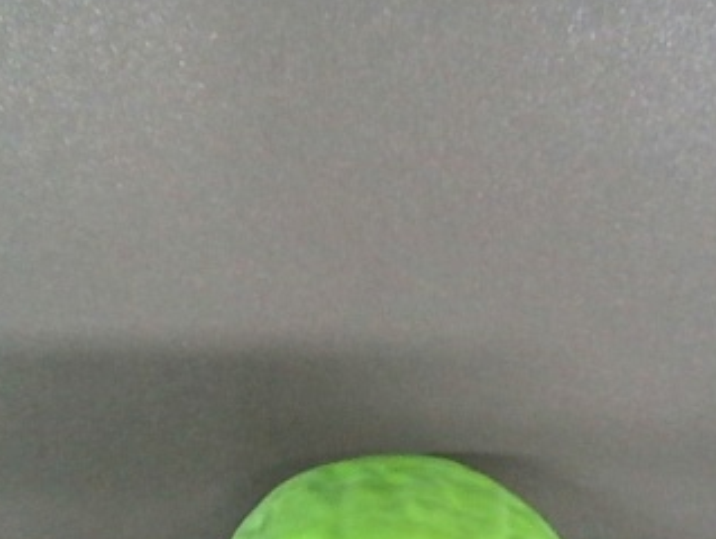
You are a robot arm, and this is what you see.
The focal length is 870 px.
the point at column 380, row 472 or the point at column 173, row 517 farther away	the point at column 173, row 517
the point at column 434, row 250 range from camera	0.174 m
range to the point at column 562, row 396	0.172 m
line length the point at column 196, row 183 to the point at column 562, row 396	0.085 m
lens-to-point at column 196, row 183 distance	0.179 m
distance from camera to the point at column 652, row 81	0.168 m
the point at column 46, row 277 to the point at column 652, row 81 straight line	0.128 m
est. distance the point at column 380, row 472 to the point at column 434, row 250	0.048 m
